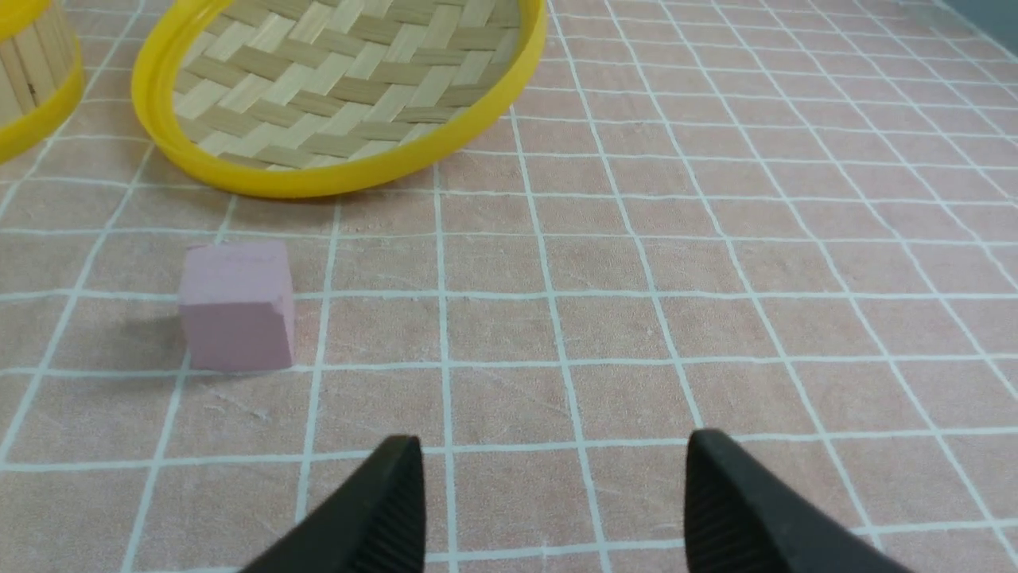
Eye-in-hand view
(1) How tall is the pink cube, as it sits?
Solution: 3.5 cm
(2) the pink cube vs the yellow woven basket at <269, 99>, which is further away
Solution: the yellow woven basket
